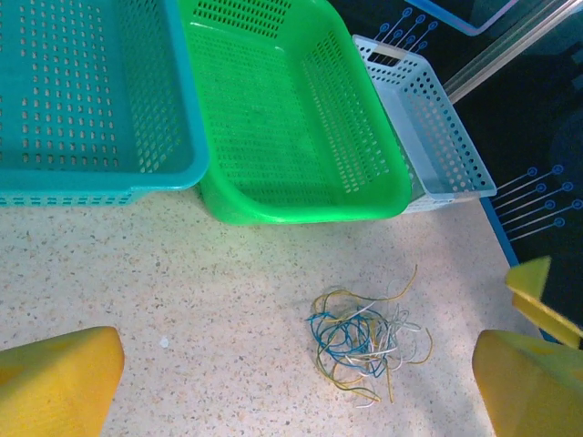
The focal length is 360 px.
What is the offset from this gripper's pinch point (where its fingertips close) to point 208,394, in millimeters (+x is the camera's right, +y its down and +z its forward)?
(-73, 119, 212)

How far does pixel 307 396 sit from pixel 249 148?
288 millimetres

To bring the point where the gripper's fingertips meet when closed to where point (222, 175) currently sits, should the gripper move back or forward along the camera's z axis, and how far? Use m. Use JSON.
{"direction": "forward", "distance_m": 0.198}

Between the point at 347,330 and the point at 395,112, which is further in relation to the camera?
the point at 395,112

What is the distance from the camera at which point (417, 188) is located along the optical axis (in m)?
0.48

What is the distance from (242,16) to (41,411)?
55.3 centimetres

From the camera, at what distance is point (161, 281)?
1.067ft

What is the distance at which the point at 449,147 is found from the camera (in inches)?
25.50

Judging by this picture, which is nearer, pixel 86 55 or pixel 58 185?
pixel 58 185

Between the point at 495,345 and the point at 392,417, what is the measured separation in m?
0.37

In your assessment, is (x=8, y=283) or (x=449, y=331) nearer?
(x=8, y=283)

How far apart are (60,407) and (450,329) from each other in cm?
52.8

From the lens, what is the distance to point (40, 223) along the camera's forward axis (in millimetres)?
293

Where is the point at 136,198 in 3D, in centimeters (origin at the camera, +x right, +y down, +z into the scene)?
(-13.9, -1.8, 31.6)

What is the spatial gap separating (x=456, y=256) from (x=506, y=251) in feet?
0.62

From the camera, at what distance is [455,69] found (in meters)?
0.78

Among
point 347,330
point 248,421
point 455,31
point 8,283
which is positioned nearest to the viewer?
point 8,283

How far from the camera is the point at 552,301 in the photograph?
0.24 m

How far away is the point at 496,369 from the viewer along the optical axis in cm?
8.4

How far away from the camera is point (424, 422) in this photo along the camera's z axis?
0.41 metres

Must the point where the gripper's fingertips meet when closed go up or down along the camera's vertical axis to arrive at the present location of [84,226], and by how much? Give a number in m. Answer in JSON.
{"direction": "up", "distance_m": 0.027}

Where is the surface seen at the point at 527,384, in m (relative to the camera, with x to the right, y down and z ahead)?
(0.049, 0.035, 0.073)

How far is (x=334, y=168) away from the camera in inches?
19.71

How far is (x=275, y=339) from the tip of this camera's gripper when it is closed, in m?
0.28

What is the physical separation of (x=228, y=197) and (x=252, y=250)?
0.378 feet

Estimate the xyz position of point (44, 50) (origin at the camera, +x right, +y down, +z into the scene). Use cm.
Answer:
(-25.1, -17.0, 35.6)

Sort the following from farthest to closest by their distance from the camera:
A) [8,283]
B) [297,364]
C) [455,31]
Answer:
1. [455,31]
2. [297,364]
3. [8,283]
